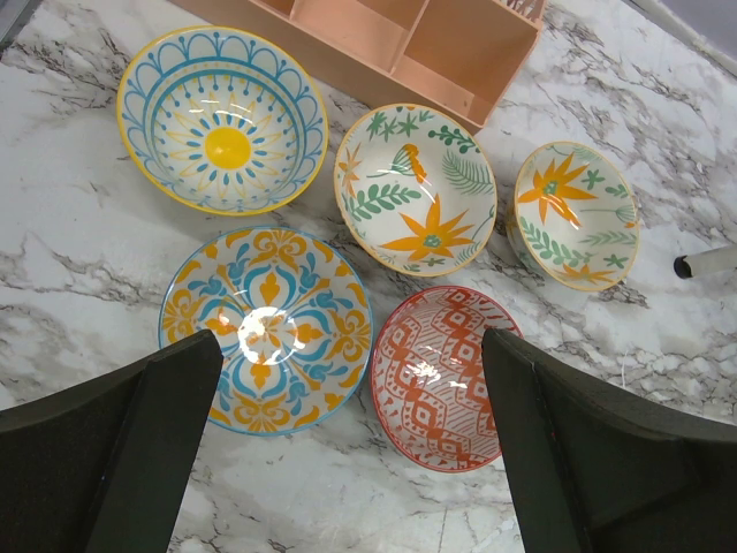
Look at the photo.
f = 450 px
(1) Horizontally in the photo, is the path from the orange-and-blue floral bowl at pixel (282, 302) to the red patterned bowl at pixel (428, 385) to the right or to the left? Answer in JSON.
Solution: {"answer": "right"}
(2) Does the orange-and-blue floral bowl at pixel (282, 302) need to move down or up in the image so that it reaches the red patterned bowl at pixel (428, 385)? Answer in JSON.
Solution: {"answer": "down"}
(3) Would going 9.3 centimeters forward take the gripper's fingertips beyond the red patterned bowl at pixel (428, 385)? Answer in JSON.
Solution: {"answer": true}
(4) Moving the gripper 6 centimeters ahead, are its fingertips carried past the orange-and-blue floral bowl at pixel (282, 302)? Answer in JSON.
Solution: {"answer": false}
